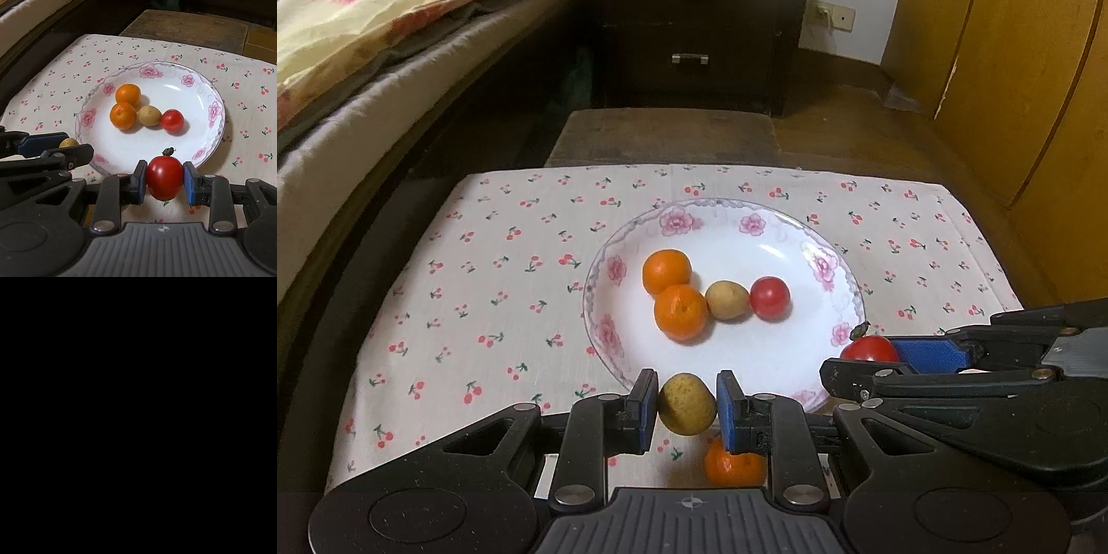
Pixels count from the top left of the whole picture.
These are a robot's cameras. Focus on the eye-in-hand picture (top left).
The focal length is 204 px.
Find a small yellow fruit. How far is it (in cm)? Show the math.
Location: (149, 115)
Edges: (137, 116), (161, 116)
Span in pixels = 161 − 137 = 24 px
True span ≈ 3.0 cm
Distance from the camera = focal length × true span / span in pixels = 204 × 3.0 / 24 = 25.5 cm
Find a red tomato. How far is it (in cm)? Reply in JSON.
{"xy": [164, 178], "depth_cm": 12.9}
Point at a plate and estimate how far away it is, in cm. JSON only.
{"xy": [205, 147], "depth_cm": 21.9}
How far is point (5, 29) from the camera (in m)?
0.265
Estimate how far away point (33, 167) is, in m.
0.100
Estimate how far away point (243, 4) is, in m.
0.811
